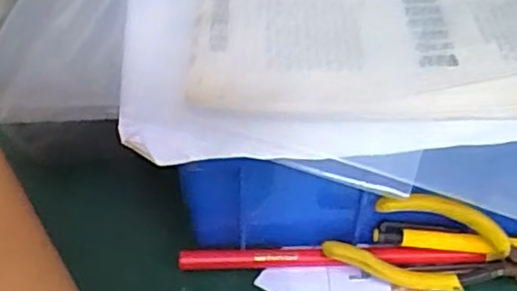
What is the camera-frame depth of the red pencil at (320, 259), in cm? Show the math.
Edges: (178, 261), (485, 255)
Physical size across the view ≈ 15.0 cm
Size in the image = √((485 − 178)² + (261 − 255)²) = 307 px
Focal length ≈ 680 px
Depth = focal length × physical size / size in the image = 680 × 15.0 / 307 = 33.2 cm
